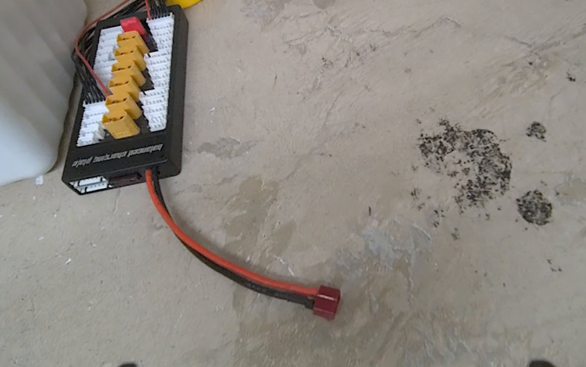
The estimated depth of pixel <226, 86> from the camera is 30.6 centimetres.
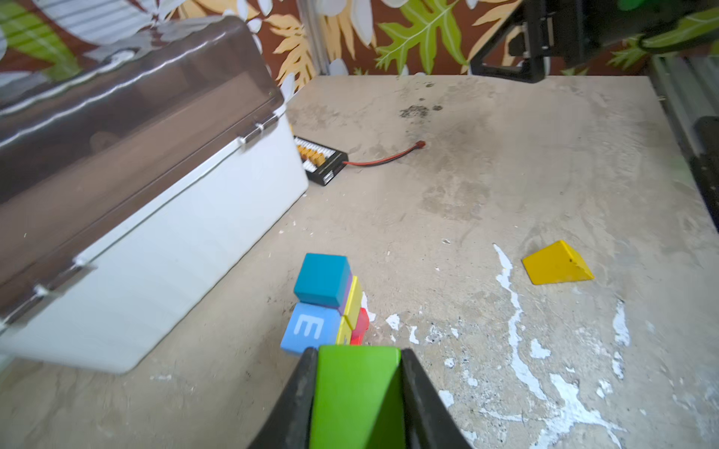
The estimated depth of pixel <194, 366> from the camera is 26.7 centimetres.
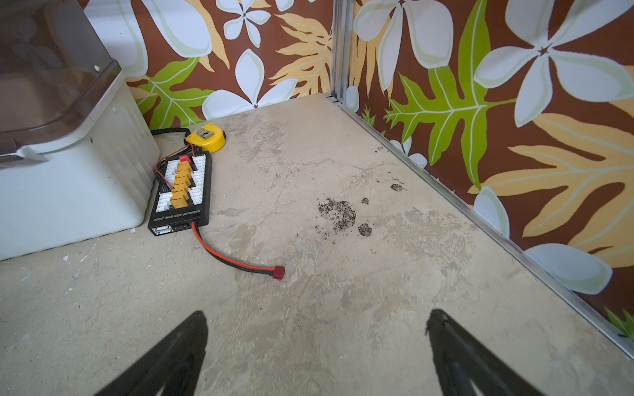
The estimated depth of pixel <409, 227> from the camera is 30.0 centimetres.
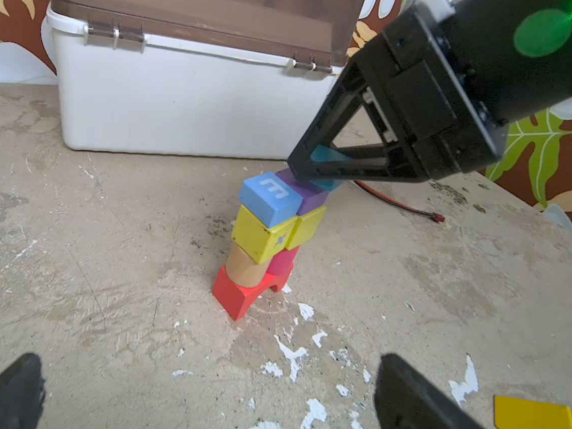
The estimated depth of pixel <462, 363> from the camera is 33.4 centimetres.
